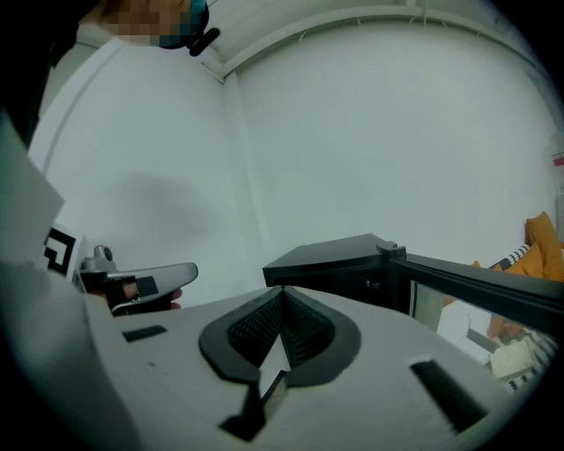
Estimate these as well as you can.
How far into the scene is point (324, 218), counting from the camera? A rough figure will do. Spell it out.
=> sixty-four centimetres
Give the depth of point (352, 232) relative to the camera. A rough figure will do. Spell it out.
=> fifty-nine centimetres
Estimate the distance between the camera and point (205, 138). A rough figure will do. Spell it out.
=> seventy-three centimetres
What's the length of the vector from point (159, 212) to point (205, 138)? A rough figure will do. Spell it out.
=> sixty centimetres
does point (394, 199) sit further than 38 centimetres away from the lens
=> yes
Who is nearer to the camera, point (243, 177) or point (159, 212)?
=> point (159, 212)
Point (283, 249) — depth? A rough figure will do. Spell it out.
=> seventy-two centimetres
Tell me how far it is between point (352, 232) and point (394, 199). A rough figure will do. Spell it out.
=> twenty-six centimetres
